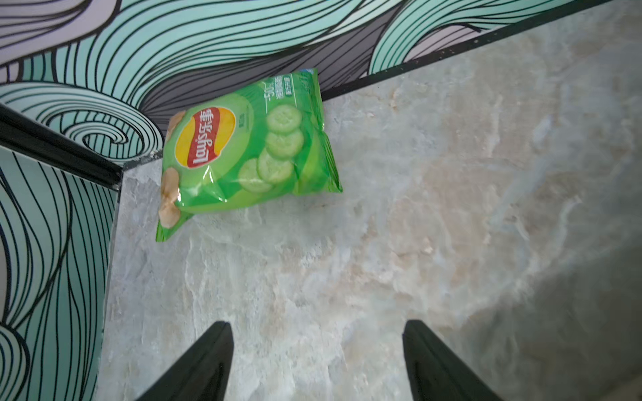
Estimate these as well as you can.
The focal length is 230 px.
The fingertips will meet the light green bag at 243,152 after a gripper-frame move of 0.073 m left, 0.030 m up and 0.159 m forward.
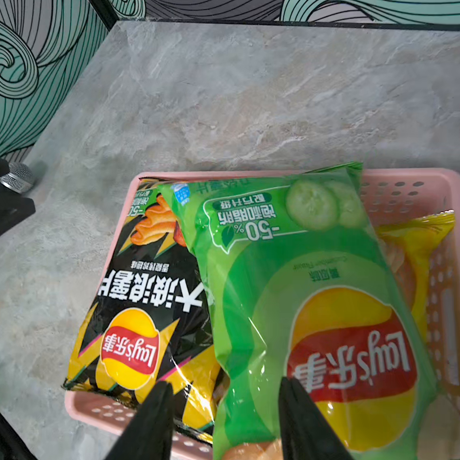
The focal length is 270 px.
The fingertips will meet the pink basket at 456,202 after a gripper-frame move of 0.192 m right, 0.013 m up and 0.153 m forward.
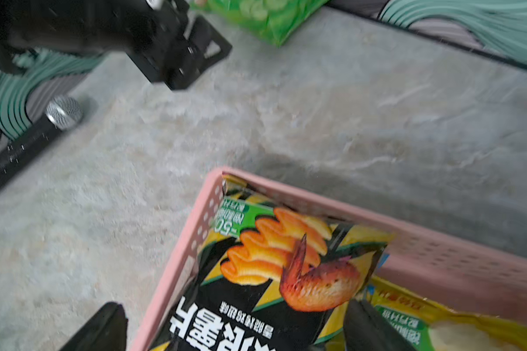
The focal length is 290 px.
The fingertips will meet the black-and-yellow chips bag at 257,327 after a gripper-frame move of 0.018 m right, 0.108 m down and 0.070 m forward.
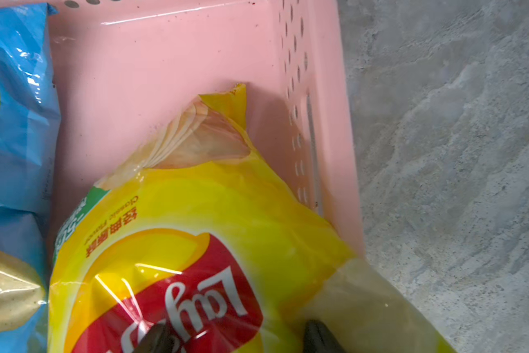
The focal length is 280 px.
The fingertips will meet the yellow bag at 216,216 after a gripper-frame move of 0.006 m left, 0.041 m up and 0.010 m forward.
